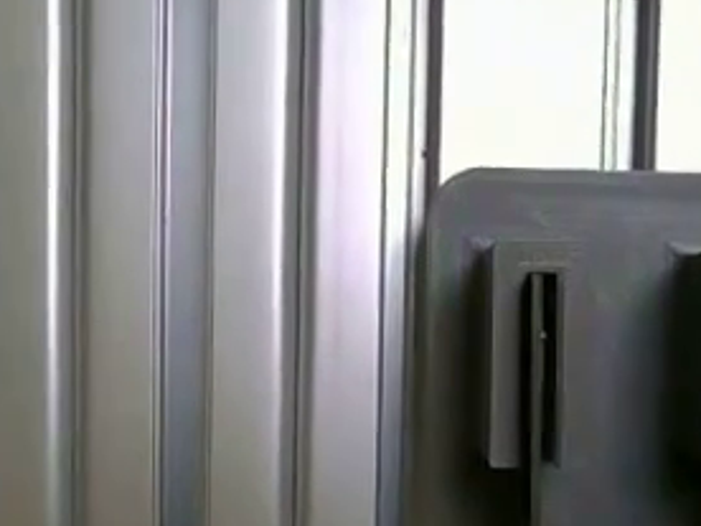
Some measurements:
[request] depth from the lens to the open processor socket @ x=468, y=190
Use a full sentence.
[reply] I don't see the open processor socket anywhere in the frame.
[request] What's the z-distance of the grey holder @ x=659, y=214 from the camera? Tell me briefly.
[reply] Close to 177 mm.
